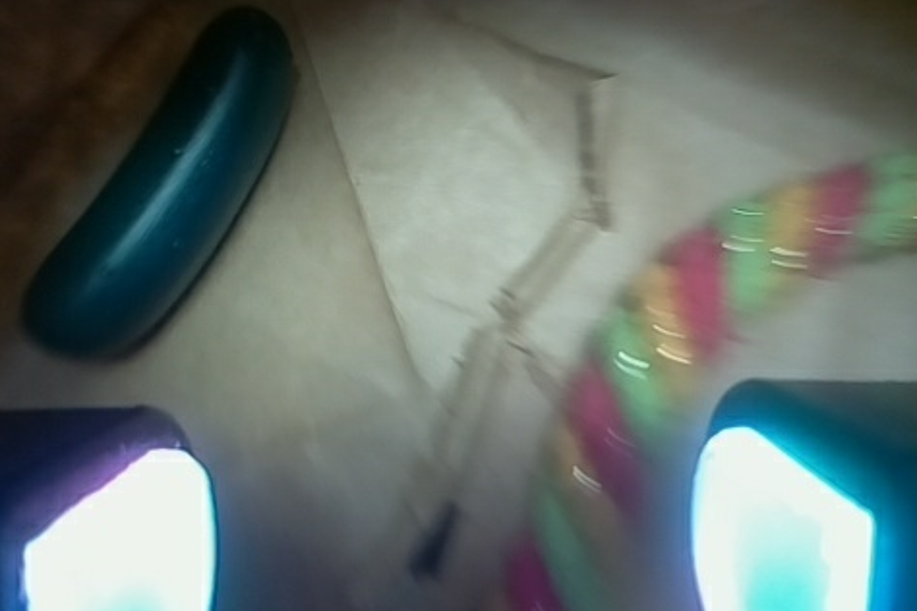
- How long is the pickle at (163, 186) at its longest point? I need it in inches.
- Estimated 3.0in.
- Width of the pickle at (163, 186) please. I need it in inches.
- roughly 0.9in
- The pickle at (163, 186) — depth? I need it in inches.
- It's 4.6in away.
